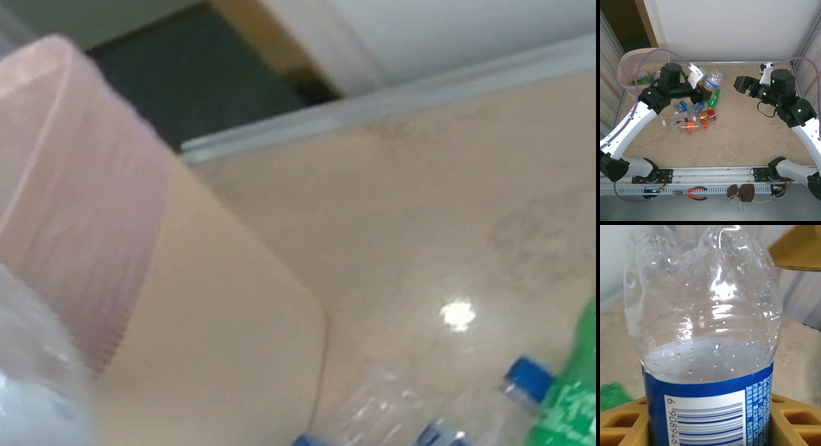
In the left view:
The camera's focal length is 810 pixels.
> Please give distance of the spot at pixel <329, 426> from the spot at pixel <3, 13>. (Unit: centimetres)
60.1 cm.
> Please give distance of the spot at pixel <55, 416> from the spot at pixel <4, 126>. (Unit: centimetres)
49.5 cm.
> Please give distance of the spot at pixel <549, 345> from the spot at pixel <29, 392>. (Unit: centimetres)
43.5 cm.
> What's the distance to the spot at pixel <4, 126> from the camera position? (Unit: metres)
0.611 m.
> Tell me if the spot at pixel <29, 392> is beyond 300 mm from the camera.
Nope.
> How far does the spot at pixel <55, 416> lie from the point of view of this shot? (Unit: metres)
0.160 m.
